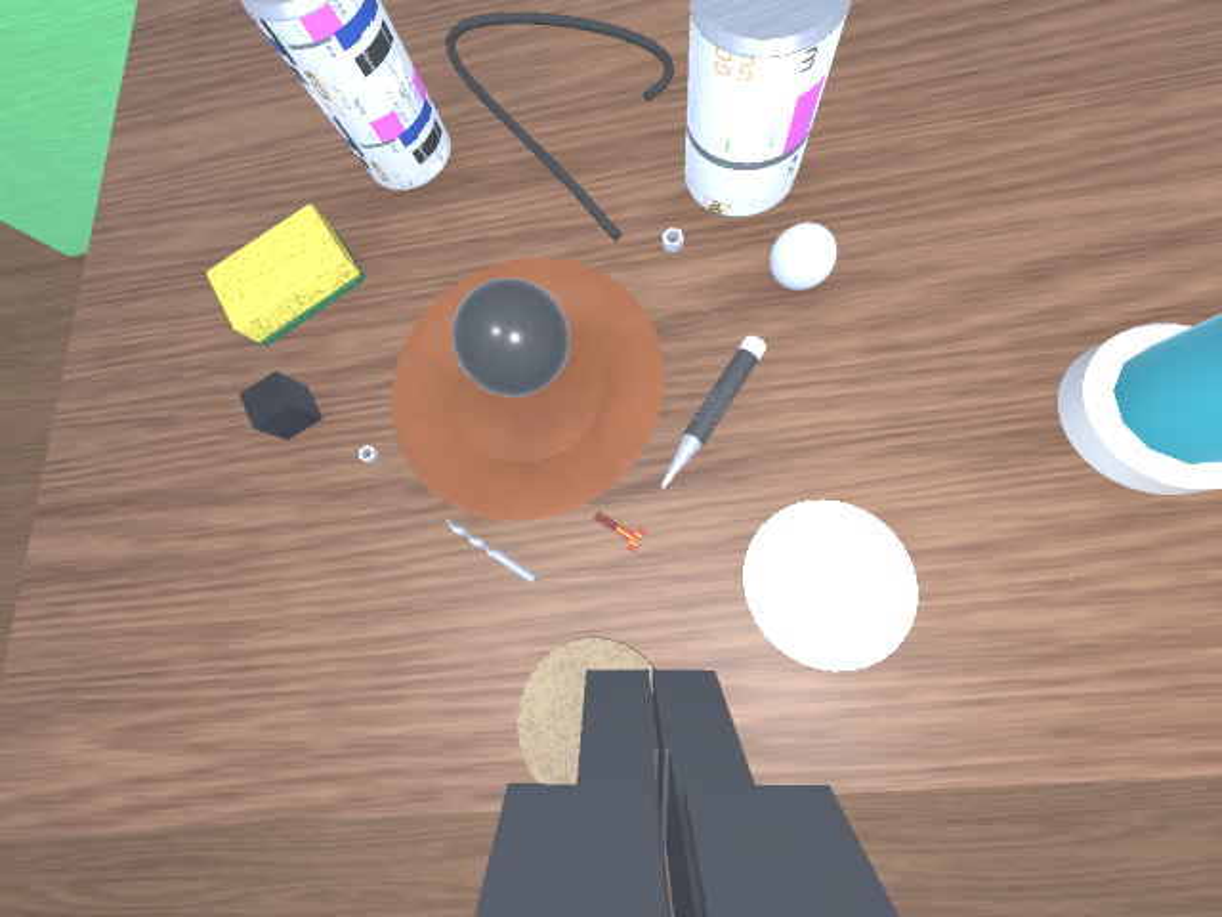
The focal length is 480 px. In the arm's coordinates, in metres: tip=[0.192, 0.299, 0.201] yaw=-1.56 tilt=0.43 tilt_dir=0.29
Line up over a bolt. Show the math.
Bolt: at (623, 532)
Spot straight below the gripper: (661, 632)
Offset right in the image ≈ -0.020 m
Offset up in the image ≈ 0.055 m
Image right, in the arm's axes = (cos(yaw), sin(yaw)) = (cos(-1.56), sin(-1.56)) = (0.011, -1.000)
Image up, in the arm's axes = (-sin(yaw), cos(yaw)) = (1.000, 0.011)
Move = offset right * image right + offset up * image up = -0.020 * (0.011, -1.000) + 0.055 * (1.000, 0.011) = (0.055, 0.021) m
Target = tip + move = (0.192, 0.299) + (0.055, 0.021) = (0.247, 0.320) m
Length of the move = sqrt(0.055^2 + 0.021^2) = 0.059 m
Lined up already (within 0.02 m)? 0.059 >= 0.02, so no
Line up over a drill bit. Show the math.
Drill bit: at (495, 553)
Spot straight below the gripper: (661, 632)
Offset right in the image ≈ -0.098 m
Offset up in the image ≈ 0.044 m
Image right, in the arm's axes = (cos(yaw), sin(yaw)) = (cos(-1.56), sin(-1.56)) = (0.011, -1.000)
Image up, in the arm's axes = (-sin(yaw), cos(yaw)) = (1.000, 0.011)
Move = offset right * image right + offset up * image up = -0.098 * (0.011, -1.000) + 0.044 * (1.000, 0.011) = (0.043, 0.098) m
Target = tip + move = (0.192, 0.299) + (0.043, 0.098) = (0.235, 0.397) m
Length of the move = sqrt(0.043^2 + 0.098^2) = 0.107 m
Lined up already (within 0.02 m)? 0.107 >= 0.02, so no
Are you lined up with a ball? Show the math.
Ball: at (510, 337)
Spot straight below the gripper: (661, 632)
Offset right in the image ≈ -0.073 m
Offset up in the image ≈ 0.151 m
Image right, in the arm's axes = (cos(yaw), sin(yaw)) = (cos(-1.56), sin(-1.56)) = (0.011, -1.000)
Image up, in the arm's axes = (-sin(yaw), cos(yaw)) = (1.000, 0.011)
Move = offset right * image right + offset up * image up = -0.073 * (0.011, -1.000) + 0.151 * (1.000, 0.011) = (0.150, 0.075) m
Target = tip + move = (0.192, 0.299) + (0.150, 0.075) = (0.342, 0.374) m
Length of the move = sqrt(0.150^2 + 0.075^2) = 0.168 m
Lined up (within 0.02 m)? 0.168 >= 0.02, so no
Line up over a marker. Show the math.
Marker: at (716, 402)
Spot straight below the gripper: (661, 632)
Offset right in the image ≈ 0.035 m
Offset up in the image ≈ 0.130 m
Image right, in the arm's axes = (cos(yaw), sin(yaw)) = (cos(-1.56), sin(-1.56)) = (0.011, -1.000)
Image up, in the arm's axes = (-sin(yaw), cos(yaw)) = (1.000, 0.011)
Move = offset right * image right + offset up * image up = 0.035 * (0.011, -1.000) + 0.130 * (1.000, 0.011) = (0.130, -0.034) m
Target = tip + move = (0.192, 0.299) + (0.130, -0.034) = (0.322, 0.265) m
Length of the move = sqrt(0.130^2 + (-0.034)^2) = 0.134 m
Lined up already (within 0.02 m)? 0.134 >= 0.02, so no
